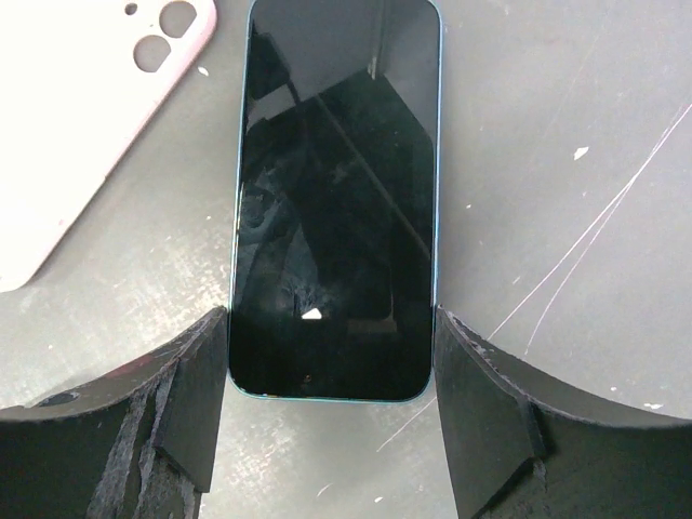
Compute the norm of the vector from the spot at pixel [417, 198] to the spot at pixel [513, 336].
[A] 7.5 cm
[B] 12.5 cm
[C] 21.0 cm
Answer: A
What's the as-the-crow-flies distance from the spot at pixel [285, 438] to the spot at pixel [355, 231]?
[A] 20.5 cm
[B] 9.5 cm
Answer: B
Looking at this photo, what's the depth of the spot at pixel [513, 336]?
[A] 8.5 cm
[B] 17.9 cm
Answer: B
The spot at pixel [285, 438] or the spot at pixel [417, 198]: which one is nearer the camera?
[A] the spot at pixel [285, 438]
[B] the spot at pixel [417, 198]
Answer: B
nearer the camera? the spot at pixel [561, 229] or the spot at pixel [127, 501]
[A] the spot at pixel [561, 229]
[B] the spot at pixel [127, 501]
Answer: B
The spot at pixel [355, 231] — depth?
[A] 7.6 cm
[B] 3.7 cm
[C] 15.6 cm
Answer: C
